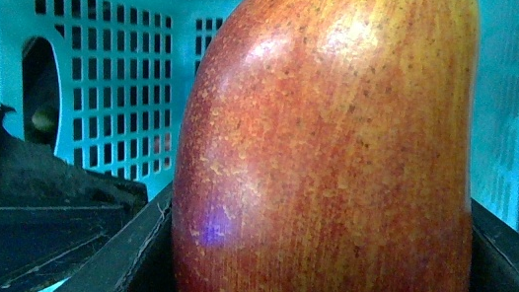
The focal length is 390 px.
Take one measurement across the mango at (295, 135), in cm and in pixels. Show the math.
True span ≈ 5.3 cm
Endpoints: (182, 132), (470, 142)
Apparent span = √((470 − 182)² + (142 − 132)²) = 288 px
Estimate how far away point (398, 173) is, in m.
0.062
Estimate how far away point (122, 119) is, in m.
0.401
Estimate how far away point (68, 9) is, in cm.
33.6
